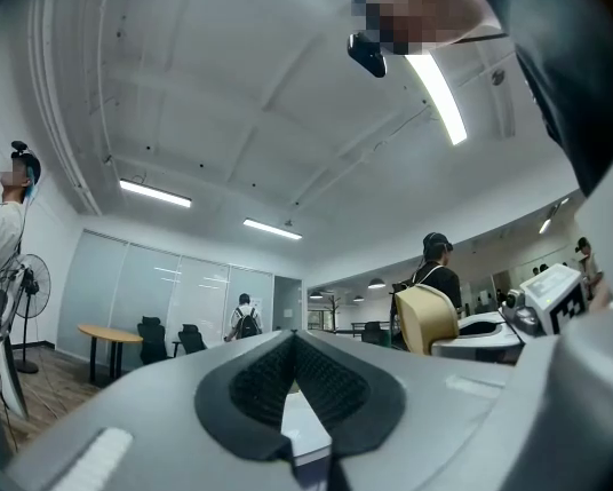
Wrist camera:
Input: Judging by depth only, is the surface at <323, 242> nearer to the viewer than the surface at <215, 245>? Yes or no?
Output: no
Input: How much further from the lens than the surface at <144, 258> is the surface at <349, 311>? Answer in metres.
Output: 2.93 m
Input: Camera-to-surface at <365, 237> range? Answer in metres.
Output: 3.91 m
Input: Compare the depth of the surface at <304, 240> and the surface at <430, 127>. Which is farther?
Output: the surface at <304, 240>
